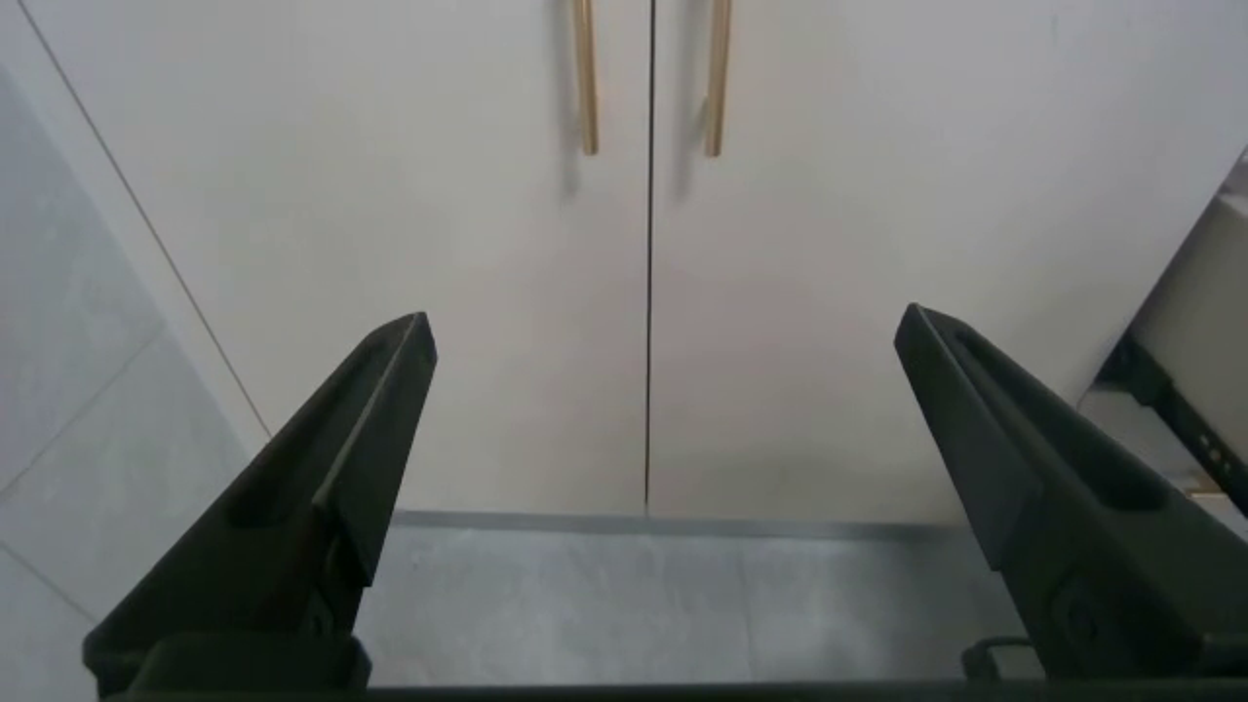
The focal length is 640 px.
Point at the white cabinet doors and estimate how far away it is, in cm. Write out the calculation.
Position in the image: (839, 293)
Endpoints: (654, 262), (1169, 262)
Size in pixels = 1169 - 654 = 515 px
Actual size ~ 39.7 cm
Distance from the camera = focal length * actual size / size in pixels = 640 * 39.7 / 515 = 49.3 cm
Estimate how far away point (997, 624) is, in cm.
76.4
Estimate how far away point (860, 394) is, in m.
0.591
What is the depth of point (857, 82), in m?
0.399
